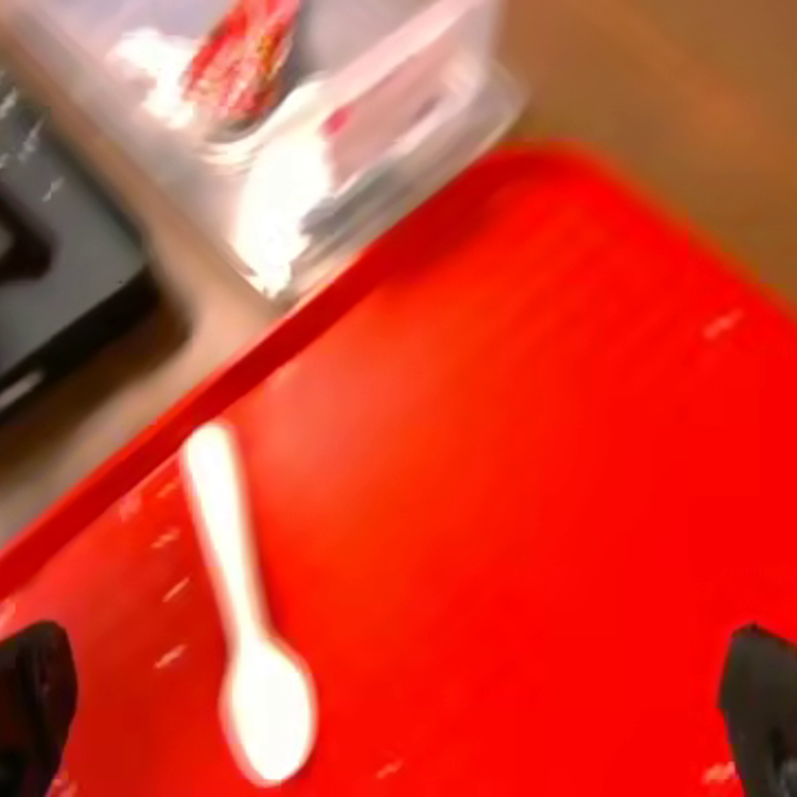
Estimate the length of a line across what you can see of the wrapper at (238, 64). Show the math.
Physical size ≈ 5.1 cm
Edge pixels: (193, 58), (285, 72)
Size in pixels = sqrt((285 - 193)^2 + (72 - 58)^2) = 93 px
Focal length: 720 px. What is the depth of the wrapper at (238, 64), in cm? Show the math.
Depth = focal length * physical size / size in pixels = 720 * 5.1 / 93 = 39.5 cm
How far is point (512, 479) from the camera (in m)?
0.339
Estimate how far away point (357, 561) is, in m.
0.331
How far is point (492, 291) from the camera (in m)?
0.372
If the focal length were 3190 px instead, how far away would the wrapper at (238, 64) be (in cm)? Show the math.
Depth = focal length * physical size / size in pixels = 3190 * 5.1 / 93 = 174.9 cm
